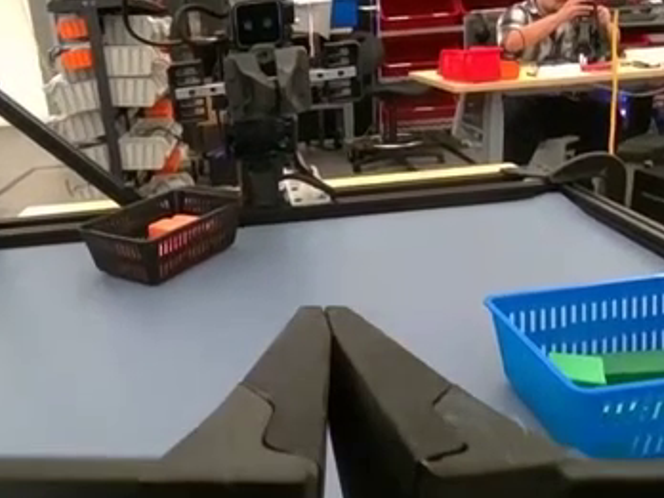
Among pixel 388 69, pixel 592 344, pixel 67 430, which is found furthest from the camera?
pixel 388 69

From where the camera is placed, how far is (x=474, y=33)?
2726 mm

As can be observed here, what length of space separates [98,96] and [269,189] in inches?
86.94

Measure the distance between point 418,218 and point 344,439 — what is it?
653mm

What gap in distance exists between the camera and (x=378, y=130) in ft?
14.00

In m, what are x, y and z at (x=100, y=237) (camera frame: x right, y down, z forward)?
(-0.231, -0.011, 0.590)

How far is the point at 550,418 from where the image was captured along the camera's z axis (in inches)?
13.99

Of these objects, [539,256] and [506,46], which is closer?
[539,256]

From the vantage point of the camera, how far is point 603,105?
9.766ft

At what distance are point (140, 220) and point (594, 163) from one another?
54.1 centimetres

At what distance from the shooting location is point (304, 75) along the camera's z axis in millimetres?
563

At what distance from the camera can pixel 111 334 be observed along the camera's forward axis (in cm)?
49.4

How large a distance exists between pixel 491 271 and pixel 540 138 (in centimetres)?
265.5

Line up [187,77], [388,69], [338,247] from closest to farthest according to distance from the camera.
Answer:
[187,77] < [338,247] < [388,69]

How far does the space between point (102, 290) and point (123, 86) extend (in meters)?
2.33

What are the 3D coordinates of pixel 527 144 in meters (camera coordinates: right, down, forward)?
(0.907, -0.496, 2.993)

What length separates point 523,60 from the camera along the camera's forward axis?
8.686 ft

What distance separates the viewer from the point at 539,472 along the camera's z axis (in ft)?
0.13

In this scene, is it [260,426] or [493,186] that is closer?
[260,426]

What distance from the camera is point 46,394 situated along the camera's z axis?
1.363 ft

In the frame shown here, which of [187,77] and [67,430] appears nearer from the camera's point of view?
[67,430]

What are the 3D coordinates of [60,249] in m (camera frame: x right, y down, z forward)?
(-0.321, 0.000, 0.695)

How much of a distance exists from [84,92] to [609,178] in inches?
95.20
